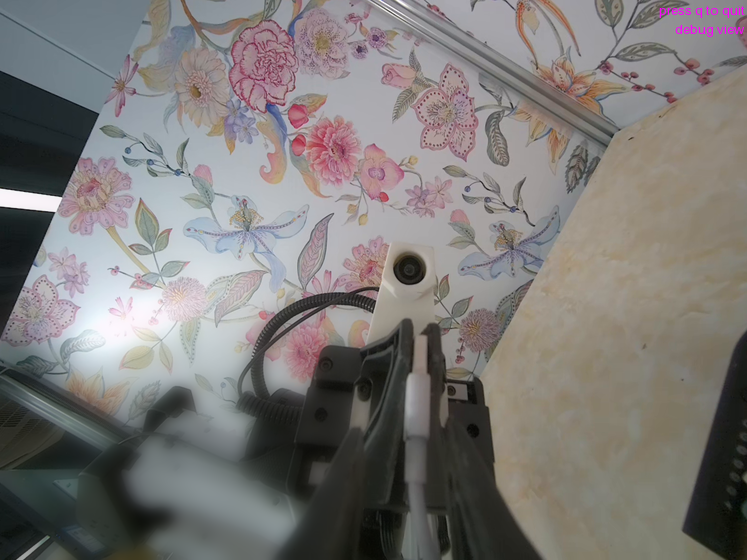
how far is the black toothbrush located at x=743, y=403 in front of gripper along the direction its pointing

Roughly 77 mm.

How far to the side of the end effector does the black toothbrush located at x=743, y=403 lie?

Right 207 mm.

